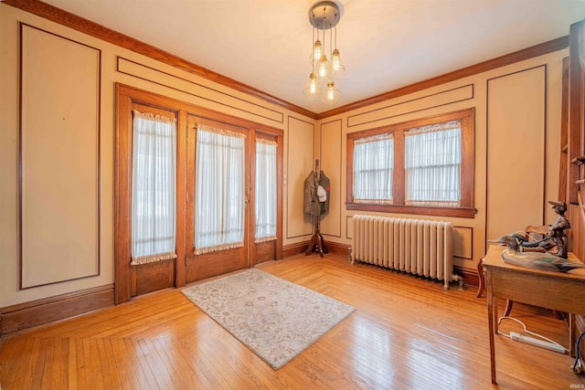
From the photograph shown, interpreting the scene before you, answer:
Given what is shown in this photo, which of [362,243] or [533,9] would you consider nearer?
[533,9]

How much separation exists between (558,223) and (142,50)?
4018 millimetres

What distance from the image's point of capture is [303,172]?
4594 mm

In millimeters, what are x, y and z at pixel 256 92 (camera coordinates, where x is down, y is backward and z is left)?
(-1660, -3680, 586)

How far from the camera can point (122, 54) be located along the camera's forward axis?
96.6 inches

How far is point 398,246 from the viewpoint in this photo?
337 cm

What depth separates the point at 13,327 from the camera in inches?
74.7

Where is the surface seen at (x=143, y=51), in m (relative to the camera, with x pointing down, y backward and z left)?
(-1.63, -2.57, 1.70)

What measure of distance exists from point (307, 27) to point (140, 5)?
4.97 feet

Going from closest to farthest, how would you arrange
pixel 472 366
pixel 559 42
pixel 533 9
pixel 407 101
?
pixel 472 366
pixel 533 9
pixel 559 42
pixel 407 101

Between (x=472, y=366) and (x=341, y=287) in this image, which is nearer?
(x=472, y=366)

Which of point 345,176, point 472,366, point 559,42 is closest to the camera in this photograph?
point 472,366

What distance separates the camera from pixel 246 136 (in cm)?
361

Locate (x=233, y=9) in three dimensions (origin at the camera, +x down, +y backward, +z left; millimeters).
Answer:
(-1663, -2033, 528)

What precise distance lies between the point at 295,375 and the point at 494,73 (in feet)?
12.8

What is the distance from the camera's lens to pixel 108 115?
7.77ft

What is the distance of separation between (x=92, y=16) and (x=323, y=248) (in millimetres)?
4464

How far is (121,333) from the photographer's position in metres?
1.90

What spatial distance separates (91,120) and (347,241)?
13.2ft

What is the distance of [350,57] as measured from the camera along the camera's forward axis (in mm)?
2742

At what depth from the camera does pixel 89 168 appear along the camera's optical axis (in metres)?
2.27

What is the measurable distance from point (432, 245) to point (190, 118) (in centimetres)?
363

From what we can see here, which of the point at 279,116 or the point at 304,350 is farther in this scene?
the point at 279,116
